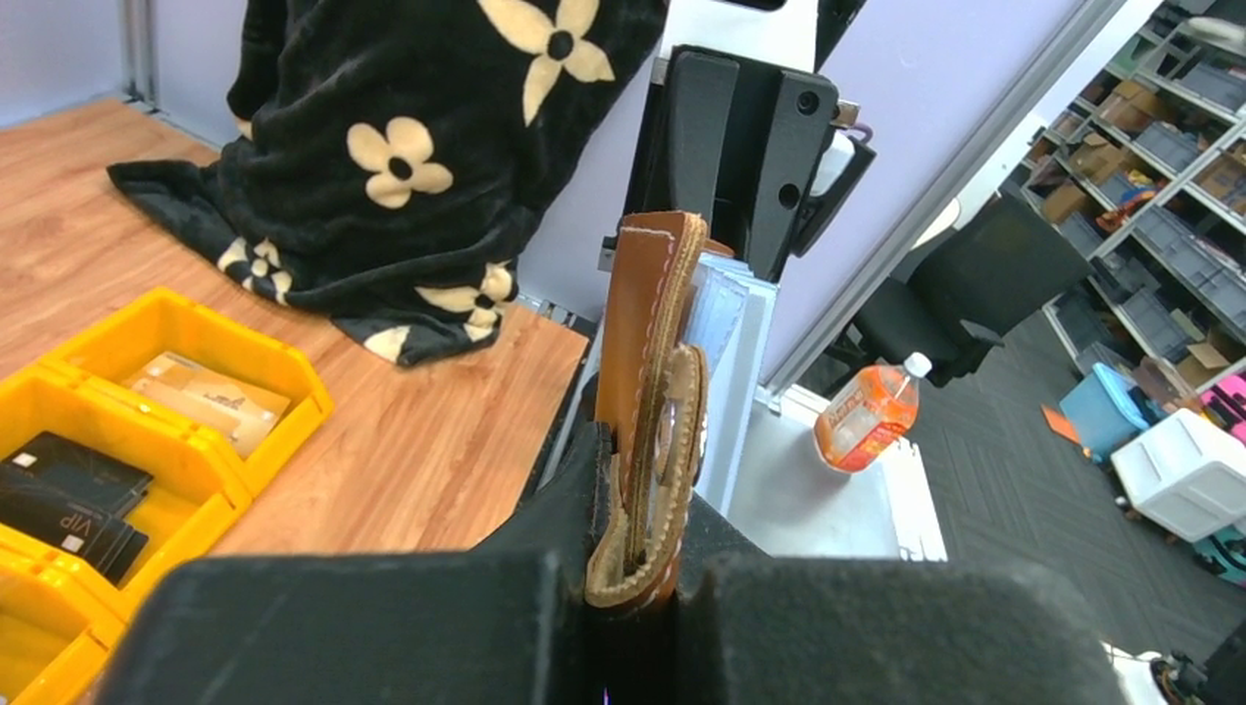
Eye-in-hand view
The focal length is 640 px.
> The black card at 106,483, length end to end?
9.3 cm.
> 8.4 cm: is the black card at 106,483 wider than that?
No.
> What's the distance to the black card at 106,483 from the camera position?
48.4 cm.
